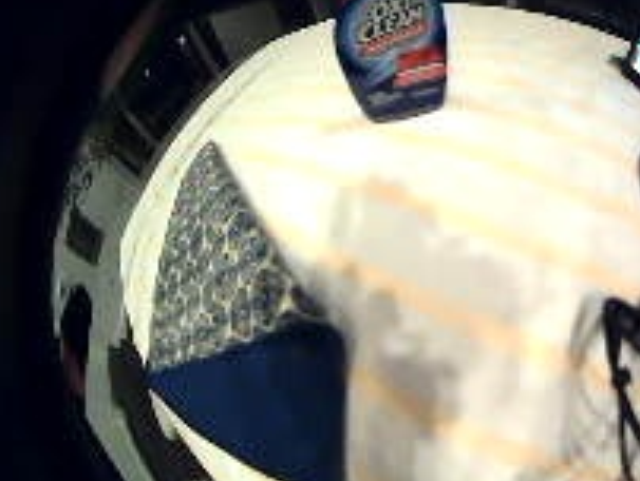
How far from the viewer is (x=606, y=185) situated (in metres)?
0.089

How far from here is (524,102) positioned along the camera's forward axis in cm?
15.7

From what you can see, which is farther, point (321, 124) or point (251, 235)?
point (321, 124)

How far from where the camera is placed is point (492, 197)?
0.462ft

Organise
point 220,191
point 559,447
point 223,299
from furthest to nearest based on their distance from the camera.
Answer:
point 220,191, point 223,299, point 559,447

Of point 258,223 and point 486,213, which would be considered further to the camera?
point 258,223

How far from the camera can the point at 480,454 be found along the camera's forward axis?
0.277ft

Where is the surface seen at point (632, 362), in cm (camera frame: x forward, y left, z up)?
(4.3, -17.4, -7.2)

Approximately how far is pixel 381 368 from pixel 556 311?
12.0 centimetres

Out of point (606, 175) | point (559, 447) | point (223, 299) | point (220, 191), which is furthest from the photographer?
point (220, 191)

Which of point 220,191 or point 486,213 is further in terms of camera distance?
point 220,191

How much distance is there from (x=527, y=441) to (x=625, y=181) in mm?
215

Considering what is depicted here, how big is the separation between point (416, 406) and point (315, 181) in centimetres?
21.1

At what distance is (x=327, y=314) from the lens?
0.178 m

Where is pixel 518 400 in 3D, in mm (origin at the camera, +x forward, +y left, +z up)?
(85, -104, -94)

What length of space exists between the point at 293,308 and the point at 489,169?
7.03 inches

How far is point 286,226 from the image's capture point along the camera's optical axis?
239 mm

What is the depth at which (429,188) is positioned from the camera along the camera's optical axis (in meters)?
0.172

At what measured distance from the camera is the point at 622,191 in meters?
0.079

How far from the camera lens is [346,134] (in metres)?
0.252

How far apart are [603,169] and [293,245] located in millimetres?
276

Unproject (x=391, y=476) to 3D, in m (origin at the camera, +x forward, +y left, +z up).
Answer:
(0.109, -0.028, -0.155)

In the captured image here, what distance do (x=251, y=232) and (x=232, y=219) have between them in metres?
0.040
